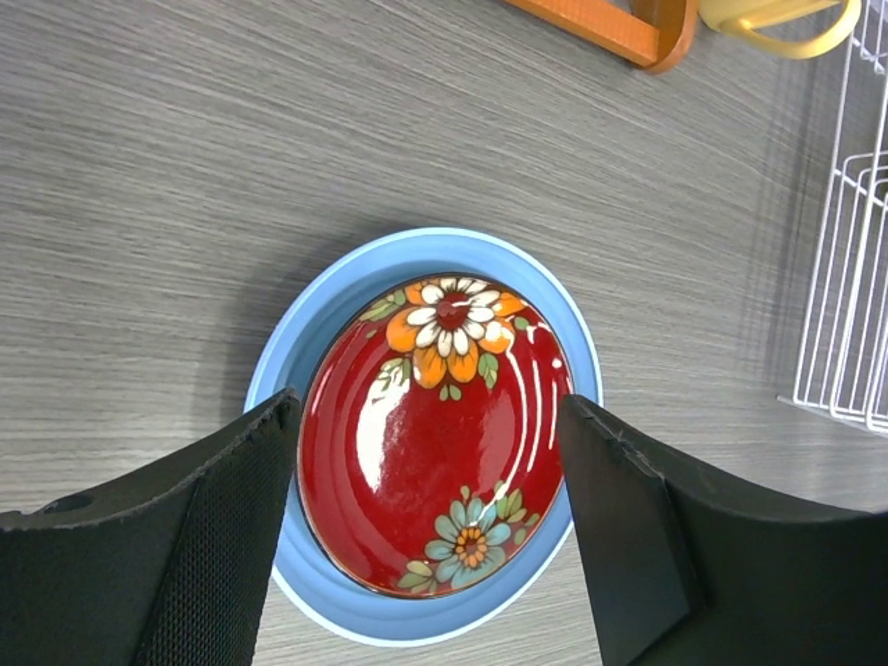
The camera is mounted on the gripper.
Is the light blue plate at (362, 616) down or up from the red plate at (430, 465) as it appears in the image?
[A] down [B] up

[A] down

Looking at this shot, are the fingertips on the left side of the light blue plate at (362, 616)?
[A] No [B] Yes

[A] No

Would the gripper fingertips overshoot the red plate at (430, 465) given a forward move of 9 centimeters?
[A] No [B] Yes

[B] Yes

